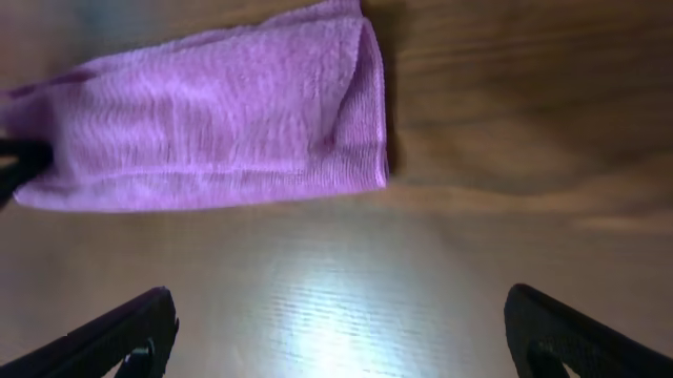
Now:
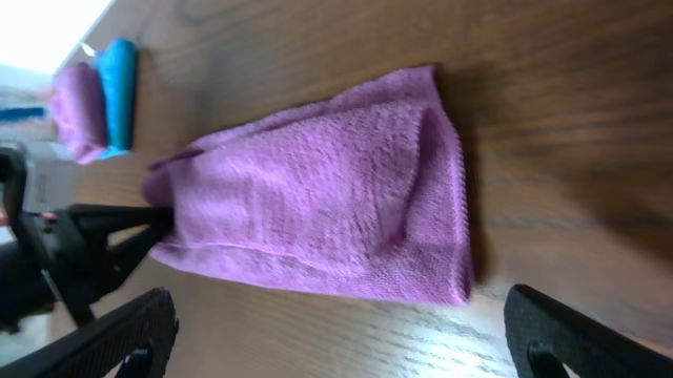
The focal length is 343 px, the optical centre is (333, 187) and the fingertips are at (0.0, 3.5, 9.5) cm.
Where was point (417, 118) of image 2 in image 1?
[359, 29]
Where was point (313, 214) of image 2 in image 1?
[247, 127]
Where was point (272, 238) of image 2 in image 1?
[199, 157]
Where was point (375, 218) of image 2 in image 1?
[319, 114]
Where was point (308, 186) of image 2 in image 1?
[244, 99]
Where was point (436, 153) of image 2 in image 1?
[365, 68]
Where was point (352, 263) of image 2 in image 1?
[296, 158]
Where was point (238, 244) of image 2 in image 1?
[152, 170]
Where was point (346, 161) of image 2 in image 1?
[292, 67]
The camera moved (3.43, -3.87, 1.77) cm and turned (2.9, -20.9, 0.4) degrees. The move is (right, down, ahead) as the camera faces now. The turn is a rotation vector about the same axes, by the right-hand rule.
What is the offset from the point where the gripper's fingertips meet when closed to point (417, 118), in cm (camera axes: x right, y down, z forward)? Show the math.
Match in image 1: (359, 29)
Lens distortion: small
Without the rotation = (359, 29) rotated by (-2.9, 20.9, -0.4) degrees = (491, 35)
Parallax in y = 35 - 118 = -83 px
Pixels from centre = 35 - 187 = -152 px
Depth = (focal length * move down - pixels from centre * move ahead) / parallax = (343 * (-3.87) - (-152) * 1.77) / (-83) = (-1327.41 - (-269.04)) / (-83) = -1058.37 / (-83) = 12.8 cm
Right of the camera = (x - centre x) * depth / focal length = (417 - 333) * 12.8 / 343 = 3.1 cm
Down from the camera = (y - centre y) * depth / focal length = (118 - 187) * 12.8 / 343 = -2.6 cm
Offset = (right, down, depth) - fingertips = (3.1, -2.6, 12.8) - (0.0, 3.5, 9.5) = (3.1, -6.1, 3.3) cm
If I closed now, would that point be between the fingertips? no
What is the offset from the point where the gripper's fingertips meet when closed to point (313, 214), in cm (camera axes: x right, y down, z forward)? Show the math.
Match in image 1: (247, 127)
Lens distortion: small
Without the rotation = (247, 127) rotated by (-2.9, 20.9, -0.4) degrees = (374, 146)
Parallax in y = 146 - 214 = -68 px
Pixels from centre = 146 - 187 = -41 px
Depth = (focal length * move down - pixels from centre * move ahead) / parallax = (343 * (-3.87) - (-41) * 1.77) / (-68) = (-1327.41 - (-72.57)) / (-68) = -1254.84 / (-68) = 18.5 cm
Right of the camera = (x - centre x) * depth / focal length = (313 - 333) * 18.5 / 343 = -1.1 cm
Down from the camera = (y - centre y) * depth / focal length = (214 - 187) * 18.5 / 343 = 1.5 cm
Offset = (right, down, depth) - fingertips = (-1.1, 1.5, 18.5) - (0.0, 3.5, 9.5) = (-1.1, -2.0, 9.0) cm
If I closed now, would that point be between the fingertips? no
